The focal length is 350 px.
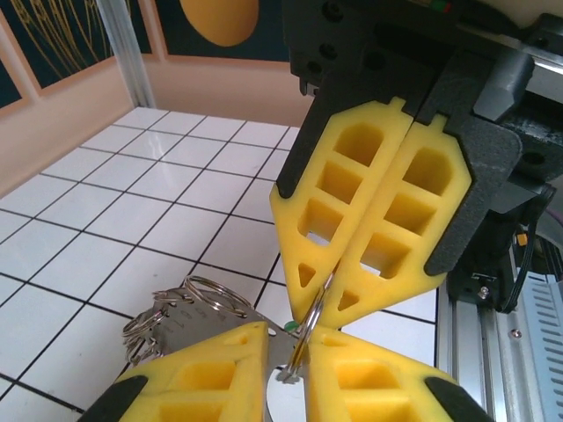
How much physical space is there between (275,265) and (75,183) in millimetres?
412

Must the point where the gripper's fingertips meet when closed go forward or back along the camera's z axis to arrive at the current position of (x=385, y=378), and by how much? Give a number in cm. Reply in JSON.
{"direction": "back", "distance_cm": 2.5}

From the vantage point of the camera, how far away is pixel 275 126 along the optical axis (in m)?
0.741

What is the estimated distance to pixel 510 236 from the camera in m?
0.404

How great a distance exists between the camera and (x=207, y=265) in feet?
1.504

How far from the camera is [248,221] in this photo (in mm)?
519

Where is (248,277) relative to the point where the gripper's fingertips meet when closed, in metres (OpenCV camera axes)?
(-0.041, 0.047, 0.346)

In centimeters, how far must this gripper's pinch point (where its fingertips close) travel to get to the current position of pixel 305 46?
9.1

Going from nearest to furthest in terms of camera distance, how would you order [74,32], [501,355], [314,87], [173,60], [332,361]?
[332,361] < [314,87] < [501,355] < [74,32] < [173,60]

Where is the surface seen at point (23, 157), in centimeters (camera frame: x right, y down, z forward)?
(-48.7, -10.5, 65.3)

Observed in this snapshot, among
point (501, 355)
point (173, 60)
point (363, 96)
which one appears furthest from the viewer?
point (173, 60)

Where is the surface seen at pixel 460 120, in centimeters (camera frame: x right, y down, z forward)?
(4.5, -2.3, 8.7)

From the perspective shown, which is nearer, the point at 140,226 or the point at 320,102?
the point at 320,102

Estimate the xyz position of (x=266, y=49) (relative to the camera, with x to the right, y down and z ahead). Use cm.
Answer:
(-2.7, -34.0, 72.0)

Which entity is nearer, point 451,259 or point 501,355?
point 451,259

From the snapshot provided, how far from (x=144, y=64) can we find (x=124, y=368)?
2.413 ft

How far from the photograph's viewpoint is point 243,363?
7.0 cm

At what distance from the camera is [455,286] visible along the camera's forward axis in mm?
401

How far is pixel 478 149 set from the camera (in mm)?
86

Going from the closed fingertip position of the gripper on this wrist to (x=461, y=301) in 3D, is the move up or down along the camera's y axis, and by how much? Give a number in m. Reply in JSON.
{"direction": "down", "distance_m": 0.067}

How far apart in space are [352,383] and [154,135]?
743mm

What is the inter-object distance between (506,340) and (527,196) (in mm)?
312

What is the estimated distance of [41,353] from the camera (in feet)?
1.230

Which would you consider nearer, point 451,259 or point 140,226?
point 451,259

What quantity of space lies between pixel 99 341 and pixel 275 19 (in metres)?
0.629

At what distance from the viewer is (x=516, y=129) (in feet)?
0.348

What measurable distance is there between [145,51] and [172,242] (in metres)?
0.563
